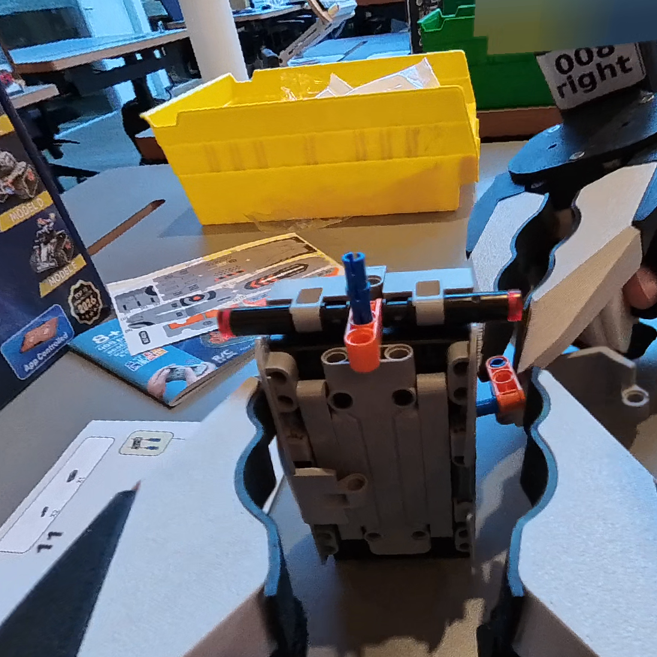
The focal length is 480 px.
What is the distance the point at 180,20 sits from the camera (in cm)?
440.4

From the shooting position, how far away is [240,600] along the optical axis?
0.066 metres

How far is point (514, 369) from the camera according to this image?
145 mm

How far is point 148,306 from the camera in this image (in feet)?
1.326

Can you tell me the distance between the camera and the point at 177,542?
79mm

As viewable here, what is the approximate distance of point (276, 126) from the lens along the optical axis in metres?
0.469

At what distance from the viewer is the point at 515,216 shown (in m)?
0.201

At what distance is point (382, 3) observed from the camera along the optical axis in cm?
182.7

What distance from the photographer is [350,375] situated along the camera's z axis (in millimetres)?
122
